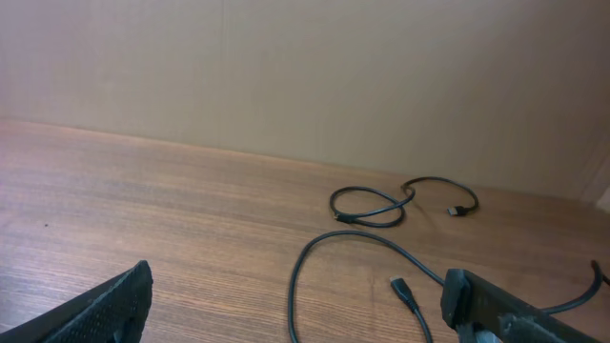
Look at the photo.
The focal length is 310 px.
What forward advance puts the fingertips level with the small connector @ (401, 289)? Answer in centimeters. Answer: Roughly 18.3 cm.
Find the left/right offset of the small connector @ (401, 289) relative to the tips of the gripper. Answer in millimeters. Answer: Best guess: 109 mm right.
